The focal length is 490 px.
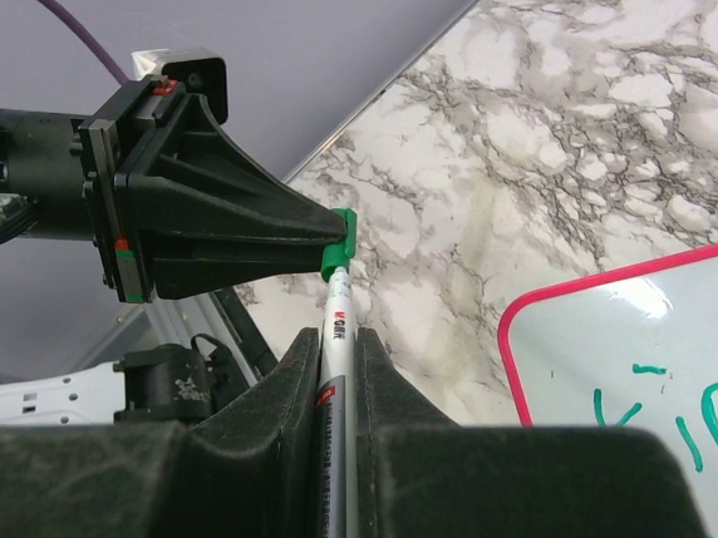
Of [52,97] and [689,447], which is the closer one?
[689,447]

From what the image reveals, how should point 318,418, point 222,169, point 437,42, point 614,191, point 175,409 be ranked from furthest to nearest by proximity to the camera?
1. point 437,42
2. point 614,191
3. point 175,409
4. point 222,169
5. point 318,418

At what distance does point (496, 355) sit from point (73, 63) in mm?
501

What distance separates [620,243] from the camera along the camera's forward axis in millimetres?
419

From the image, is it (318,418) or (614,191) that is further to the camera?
(614,191)

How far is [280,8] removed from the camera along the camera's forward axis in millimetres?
570

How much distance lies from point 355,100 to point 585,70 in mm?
302

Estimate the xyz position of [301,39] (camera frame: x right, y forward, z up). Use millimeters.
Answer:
(-70, 605, 281)

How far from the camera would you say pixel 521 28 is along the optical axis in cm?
58.5

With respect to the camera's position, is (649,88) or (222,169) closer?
(222,169)

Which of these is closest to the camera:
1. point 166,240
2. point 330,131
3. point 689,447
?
point 166,240

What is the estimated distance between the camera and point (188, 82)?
0.28 metres

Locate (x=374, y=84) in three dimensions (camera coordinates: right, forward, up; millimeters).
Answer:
(22, 693, 259)

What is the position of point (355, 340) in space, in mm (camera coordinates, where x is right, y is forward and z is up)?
(-1, 132, -19)

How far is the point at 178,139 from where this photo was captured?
21.7 centimetres

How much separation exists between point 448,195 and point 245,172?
1.118 ft

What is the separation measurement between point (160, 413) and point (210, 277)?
235 millimetres

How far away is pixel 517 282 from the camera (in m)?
0.45

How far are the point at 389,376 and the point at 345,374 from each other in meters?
0.02

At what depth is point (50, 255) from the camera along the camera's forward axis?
606mm

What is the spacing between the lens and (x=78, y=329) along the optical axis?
0.69 meters

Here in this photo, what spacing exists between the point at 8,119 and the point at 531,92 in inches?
19.17

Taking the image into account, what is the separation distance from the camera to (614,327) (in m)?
0.25
